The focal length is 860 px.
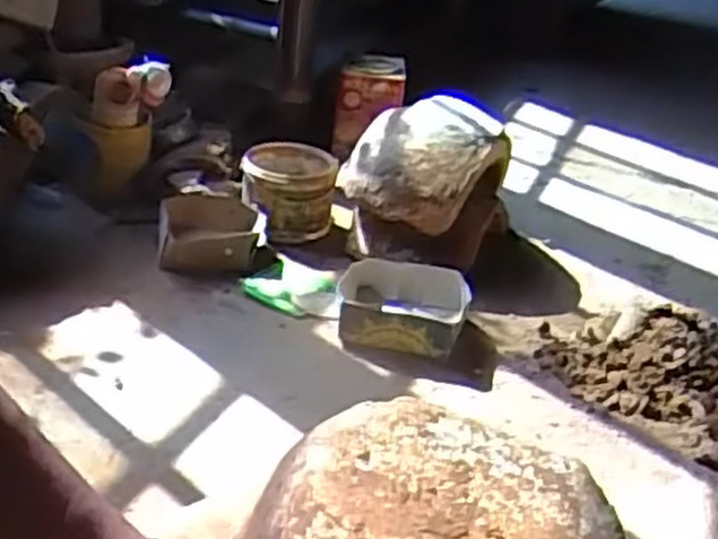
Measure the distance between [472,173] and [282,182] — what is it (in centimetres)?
36.0

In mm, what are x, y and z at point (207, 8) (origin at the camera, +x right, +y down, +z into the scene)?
(-353, -610, 2023)

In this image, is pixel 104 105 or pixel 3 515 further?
pixel 104 105

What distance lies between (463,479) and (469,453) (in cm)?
2.2

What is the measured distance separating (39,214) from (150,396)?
640 mm

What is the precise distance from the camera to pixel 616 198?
6.568ft

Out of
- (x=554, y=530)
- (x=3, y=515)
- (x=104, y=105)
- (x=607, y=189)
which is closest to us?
(x=3, y=515)

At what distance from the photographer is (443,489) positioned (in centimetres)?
51.3

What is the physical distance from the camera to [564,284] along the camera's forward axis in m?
1.688

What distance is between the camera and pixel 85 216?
66.92 inches

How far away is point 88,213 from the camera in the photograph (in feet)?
5.585

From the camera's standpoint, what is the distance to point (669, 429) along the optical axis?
1229mm

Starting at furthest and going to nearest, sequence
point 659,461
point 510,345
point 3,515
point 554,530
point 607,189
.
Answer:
point 607,189 > point 510,345 > point 659,461 > point 554,530 > point 3,515

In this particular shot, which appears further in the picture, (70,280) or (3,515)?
(70,280)

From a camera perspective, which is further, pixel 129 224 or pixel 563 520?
pixel 129 224

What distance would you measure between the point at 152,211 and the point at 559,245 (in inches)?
32.12

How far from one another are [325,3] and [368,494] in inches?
73.81

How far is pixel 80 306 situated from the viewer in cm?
140.0

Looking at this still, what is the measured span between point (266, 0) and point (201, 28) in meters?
0.195

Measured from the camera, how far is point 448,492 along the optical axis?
0.511 metres

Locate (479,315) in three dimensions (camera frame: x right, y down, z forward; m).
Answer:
(0.207, 0.079, 1.475)

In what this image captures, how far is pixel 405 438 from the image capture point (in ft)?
1.774

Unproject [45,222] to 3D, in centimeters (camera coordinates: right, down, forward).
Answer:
(-61.4, -9.3, 170.1)
